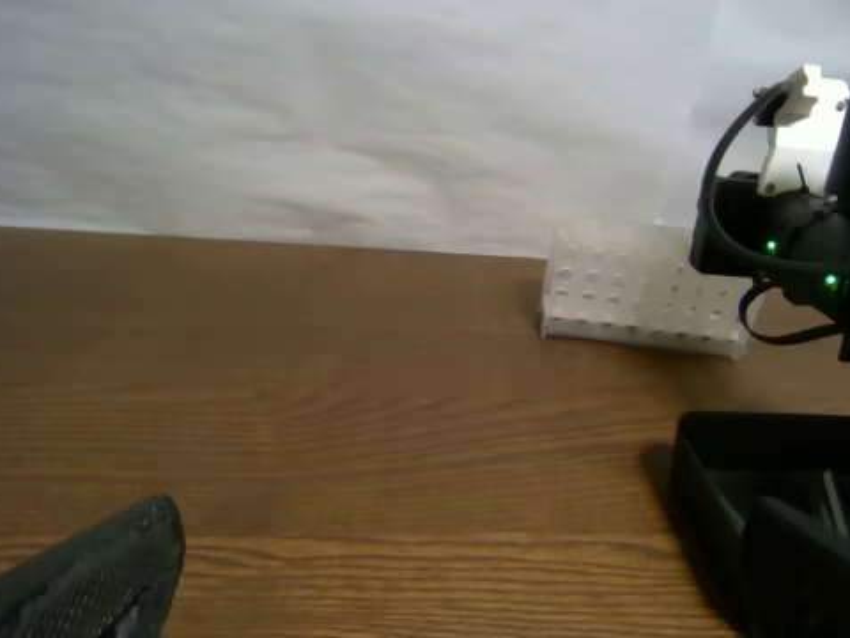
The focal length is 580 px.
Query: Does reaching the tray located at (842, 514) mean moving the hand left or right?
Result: right
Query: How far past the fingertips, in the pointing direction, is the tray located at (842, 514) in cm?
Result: 19.8 cm
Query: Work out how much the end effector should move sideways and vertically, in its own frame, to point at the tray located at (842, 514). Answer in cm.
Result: 22.0 cm right, then 18.4 cm down
